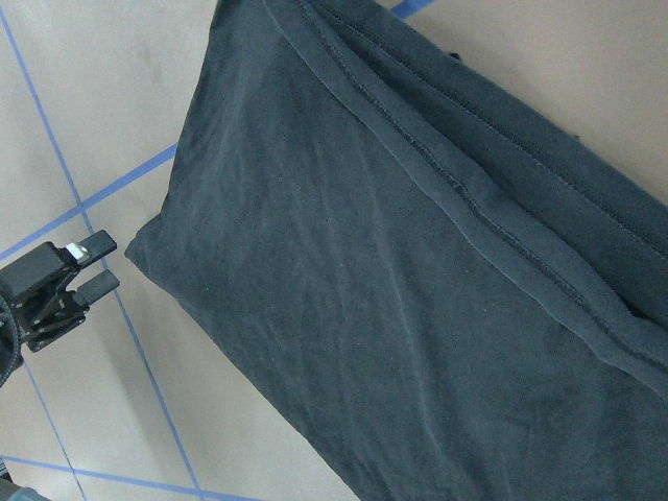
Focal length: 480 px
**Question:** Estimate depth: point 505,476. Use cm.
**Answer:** 35 cm

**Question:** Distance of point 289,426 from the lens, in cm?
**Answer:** 48 cm

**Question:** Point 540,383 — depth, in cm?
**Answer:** 32 cm

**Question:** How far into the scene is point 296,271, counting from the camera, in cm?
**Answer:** 41 cm

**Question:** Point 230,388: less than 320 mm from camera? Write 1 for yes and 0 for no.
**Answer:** 0

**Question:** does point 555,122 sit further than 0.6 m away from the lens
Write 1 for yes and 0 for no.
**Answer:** 0

